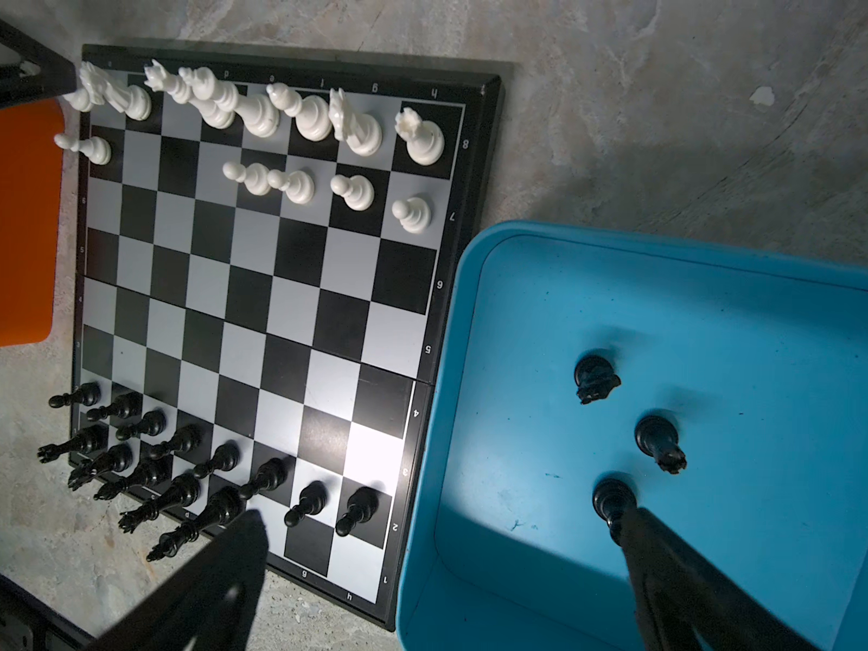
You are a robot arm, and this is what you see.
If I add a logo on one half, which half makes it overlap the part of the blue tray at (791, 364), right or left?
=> Right.
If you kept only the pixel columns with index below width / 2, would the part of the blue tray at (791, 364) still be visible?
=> No.
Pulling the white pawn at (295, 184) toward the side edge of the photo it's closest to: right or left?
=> Left.
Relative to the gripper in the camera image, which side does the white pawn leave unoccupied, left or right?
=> Right.
